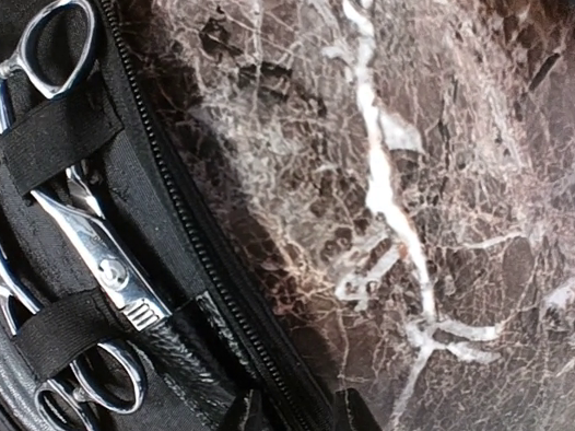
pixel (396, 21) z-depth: 85 mm.
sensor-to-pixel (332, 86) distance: 89 mm.
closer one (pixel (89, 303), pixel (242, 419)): Pixel (242, 419).
